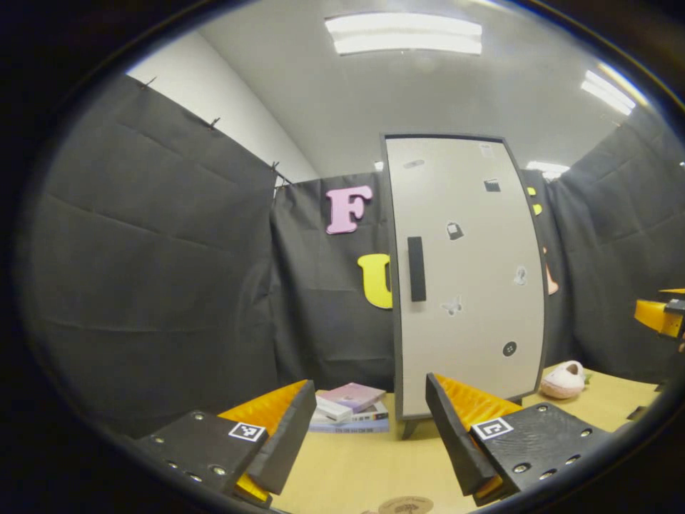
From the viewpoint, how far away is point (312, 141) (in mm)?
2551

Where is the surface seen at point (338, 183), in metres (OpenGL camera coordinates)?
(-0.033, 0.547, -1.419)

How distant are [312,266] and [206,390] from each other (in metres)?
0.88

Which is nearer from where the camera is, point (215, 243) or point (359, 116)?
point (215, 243)

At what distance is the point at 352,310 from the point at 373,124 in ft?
7.65

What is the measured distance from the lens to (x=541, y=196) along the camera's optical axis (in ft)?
3.09

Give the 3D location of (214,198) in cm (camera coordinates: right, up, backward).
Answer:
(-60.1, 30.4, -91.1)

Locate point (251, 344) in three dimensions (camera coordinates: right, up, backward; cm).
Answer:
(-45.4, -47.7, -97.8)

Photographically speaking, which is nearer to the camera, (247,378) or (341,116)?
(247,378)

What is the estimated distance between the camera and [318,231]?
51.81 inches

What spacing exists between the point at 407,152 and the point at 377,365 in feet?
3.27

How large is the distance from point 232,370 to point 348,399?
1.788 ft

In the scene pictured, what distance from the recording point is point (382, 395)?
653 mm

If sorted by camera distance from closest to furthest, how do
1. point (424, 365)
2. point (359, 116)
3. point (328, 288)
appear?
point (424, 365) < point (328, 288) < point (359, 116)

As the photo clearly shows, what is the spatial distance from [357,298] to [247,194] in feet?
2.84

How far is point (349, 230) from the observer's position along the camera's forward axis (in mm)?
1285

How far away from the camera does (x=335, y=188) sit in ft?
4.63

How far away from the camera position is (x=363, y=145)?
2.61 metres

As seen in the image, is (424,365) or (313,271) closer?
(424,365)

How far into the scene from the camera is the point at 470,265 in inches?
16.75

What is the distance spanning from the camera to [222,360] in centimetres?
78.7

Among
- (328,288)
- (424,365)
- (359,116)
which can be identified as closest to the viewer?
(424,365)

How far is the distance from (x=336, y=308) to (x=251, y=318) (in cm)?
42.5
